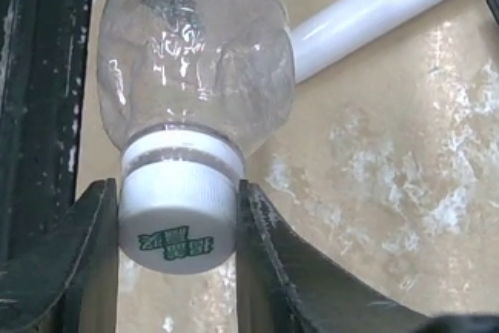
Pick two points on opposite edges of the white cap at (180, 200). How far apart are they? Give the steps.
Actual span ≈ 3.4 cm
Edges: (175, 273), (185, 131)
Span in pixels = √((185 - 175)² + (273 - 131)²) = 142 px
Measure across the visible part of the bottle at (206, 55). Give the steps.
Actual span ≈ 5.8 cm
Edges: (97, 66), (290, 47)
Span in pixels = √((290 - 97)² + (66 - 47)²) = 194 px
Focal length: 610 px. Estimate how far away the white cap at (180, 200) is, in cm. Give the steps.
Distance = focal length · actual span / span in pixels = 610 · 3.4 / 142 = 14.6 cm
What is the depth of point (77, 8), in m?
0.45
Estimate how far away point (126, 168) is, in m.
0.15
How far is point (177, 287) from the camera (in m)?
0.38
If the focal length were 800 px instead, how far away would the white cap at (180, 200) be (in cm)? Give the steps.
Distance = focal length · actual span / span in pixels = 800 · 3.4 / 142 = 19.2 cm
